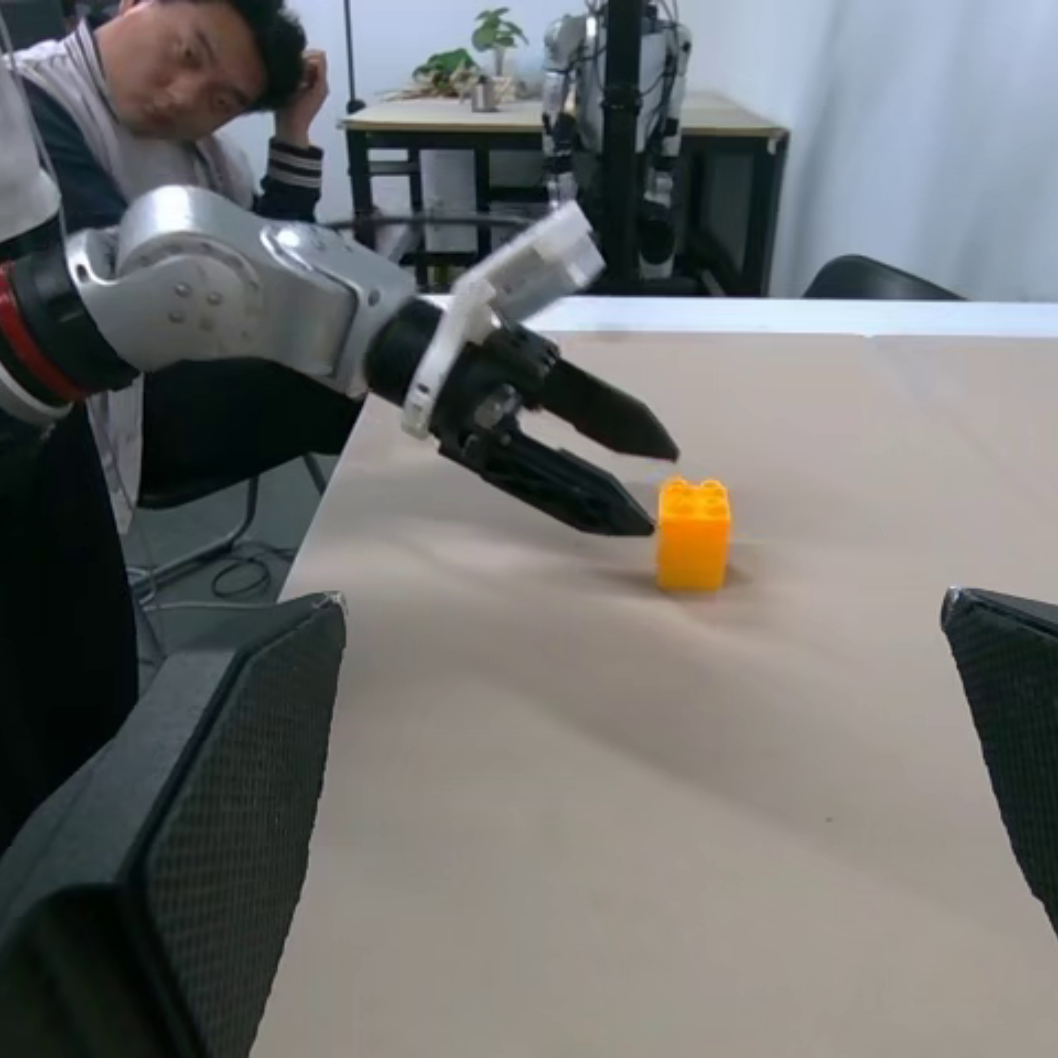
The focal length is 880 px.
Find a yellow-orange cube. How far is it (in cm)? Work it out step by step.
Pixel: (695, 512)
Edges: (694, 486), (694, 589)
Span in the image = 589 - 486 = 103 px
True span: about 4.4 cm
Depth = focal length * true span / span in the image = 880 * 4.4 / 103 = 37.6 cm
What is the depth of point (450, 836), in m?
0.265
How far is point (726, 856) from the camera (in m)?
0.259
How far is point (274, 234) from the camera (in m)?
0.343
